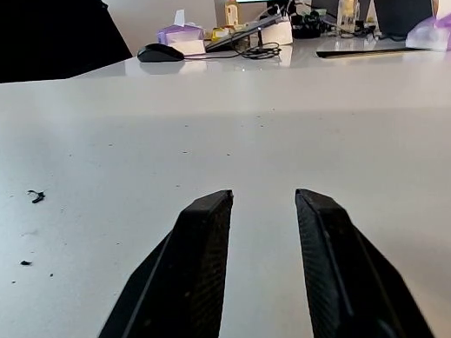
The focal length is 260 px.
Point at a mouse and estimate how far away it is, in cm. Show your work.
Pixel: (158, 54)
Edge pixels: (137, 53), (182, 53)
Apparent size = 182 - 137 = 45 px
Real size ~ 11.1 cm
Depth = focal length * real size / apparent size = 260 * 11.1 / 45 = 64.1 cm
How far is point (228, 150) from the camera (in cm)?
21.6
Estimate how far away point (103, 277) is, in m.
0.121
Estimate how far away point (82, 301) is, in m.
0.111
